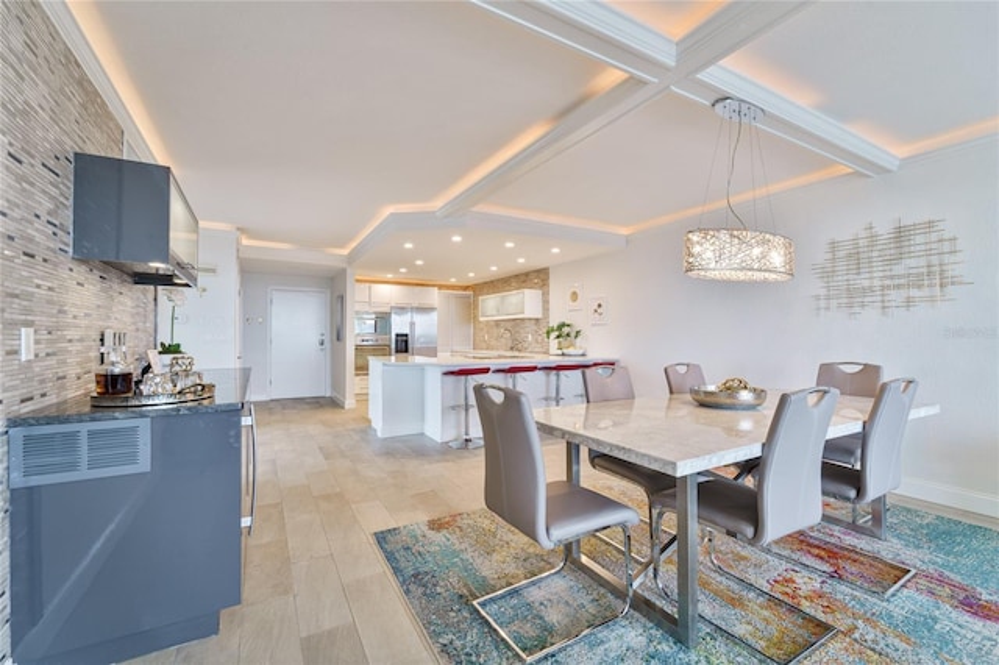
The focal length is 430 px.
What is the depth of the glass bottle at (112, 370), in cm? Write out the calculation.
Endpoints: (114, 346), (114, 395)
Actual size ≈ 20.5 cm
Apparent size = 395 - 346 = 49 px
Distance = focal length × actual size / apparent size = 430 × 20.5 / 49 = 179.9 cm
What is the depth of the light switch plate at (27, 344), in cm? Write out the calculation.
Endpoints: (27, 327), (27, 361)
Actual size ≈ 11.6 cm
Apparent size = 361 - 327 = 34 px
Distance = focal length × actual size / apparent size = 430 × 11.6 / 34 = 146.7 cm
